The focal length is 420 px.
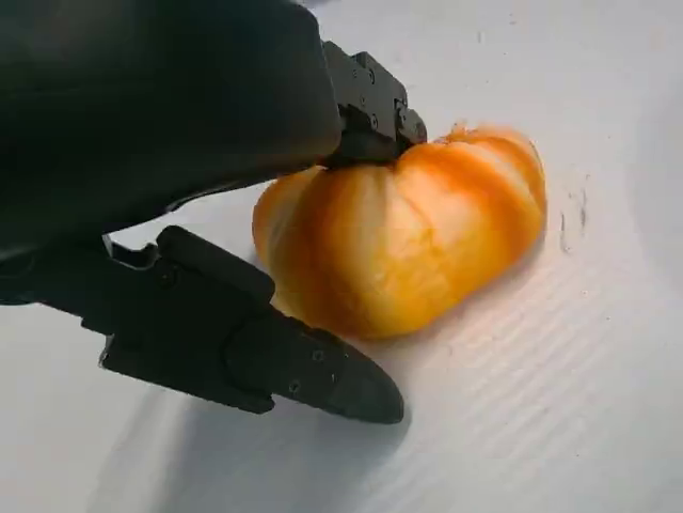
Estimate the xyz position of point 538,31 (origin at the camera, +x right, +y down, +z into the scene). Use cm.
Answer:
(11.8, -14.0, 25.6)

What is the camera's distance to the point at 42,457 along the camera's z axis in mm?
176

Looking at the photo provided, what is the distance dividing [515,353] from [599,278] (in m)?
0.038

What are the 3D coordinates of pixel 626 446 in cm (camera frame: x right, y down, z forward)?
(7.1, 4.8, 10.5)

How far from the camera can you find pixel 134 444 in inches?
6.40

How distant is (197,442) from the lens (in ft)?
0.501

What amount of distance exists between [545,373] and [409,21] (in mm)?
312

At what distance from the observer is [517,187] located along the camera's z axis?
0.137 meters

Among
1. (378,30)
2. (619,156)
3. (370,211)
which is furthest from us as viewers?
(378,30)

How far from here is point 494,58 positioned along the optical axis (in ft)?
0.835

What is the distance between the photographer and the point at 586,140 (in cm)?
18.1

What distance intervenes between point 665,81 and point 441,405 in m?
0.180

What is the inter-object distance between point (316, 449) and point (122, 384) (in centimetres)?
10.5

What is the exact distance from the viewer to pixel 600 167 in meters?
0.168

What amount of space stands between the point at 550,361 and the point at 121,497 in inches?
6.08

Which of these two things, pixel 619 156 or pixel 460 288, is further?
pixel 619 156

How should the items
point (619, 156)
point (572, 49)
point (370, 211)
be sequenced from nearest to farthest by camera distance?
point (370, 211) < point (619, 156) < point (572, 49)

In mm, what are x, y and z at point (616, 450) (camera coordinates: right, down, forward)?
(68, 49, 105)

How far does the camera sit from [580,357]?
123 millimetres

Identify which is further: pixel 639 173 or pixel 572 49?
pixel 572 49

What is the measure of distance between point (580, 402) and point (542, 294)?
0.123 feet

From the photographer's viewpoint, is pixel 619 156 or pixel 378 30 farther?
pixel 378 30

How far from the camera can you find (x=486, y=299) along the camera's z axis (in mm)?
147
